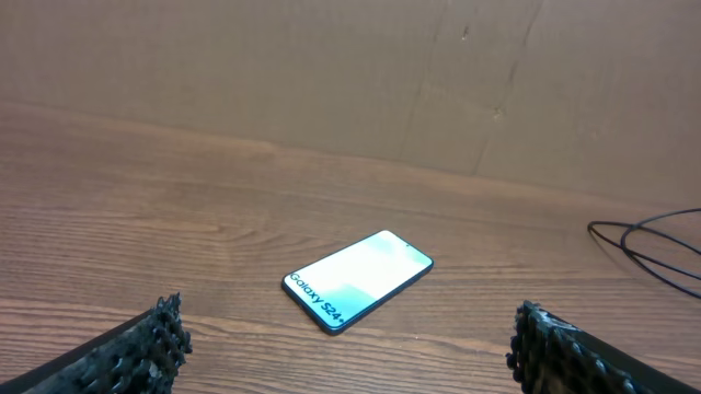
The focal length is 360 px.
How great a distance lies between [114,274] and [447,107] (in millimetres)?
519

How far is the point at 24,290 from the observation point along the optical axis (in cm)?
27.4

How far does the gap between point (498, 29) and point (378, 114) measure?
0.739ft

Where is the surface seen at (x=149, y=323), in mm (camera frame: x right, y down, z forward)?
(-47, 29, 83)

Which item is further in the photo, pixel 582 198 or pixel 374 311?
pixel 582 198

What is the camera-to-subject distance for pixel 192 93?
1.859 feet

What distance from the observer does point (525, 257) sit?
0.451 m

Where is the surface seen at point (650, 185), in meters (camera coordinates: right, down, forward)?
(0.588, -0.025, 0.693)

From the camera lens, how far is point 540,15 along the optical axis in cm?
54.1

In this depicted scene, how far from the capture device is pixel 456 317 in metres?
0.339

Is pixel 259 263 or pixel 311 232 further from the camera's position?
pixel 311 232

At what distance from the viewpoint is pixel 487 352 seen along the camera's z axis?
31.0 cm

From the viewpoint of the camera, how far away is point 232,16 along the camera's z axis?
519mm

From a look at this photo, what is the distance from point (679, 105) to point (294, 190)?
2.245 feet

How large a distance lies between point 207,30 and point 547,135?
0.590m

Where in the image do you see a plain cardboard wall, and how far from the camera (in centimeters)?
(328, 76), 56.6 centimeters

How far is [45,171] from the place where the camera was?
409mm

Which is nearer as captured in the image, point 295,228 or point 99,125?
point 295,228
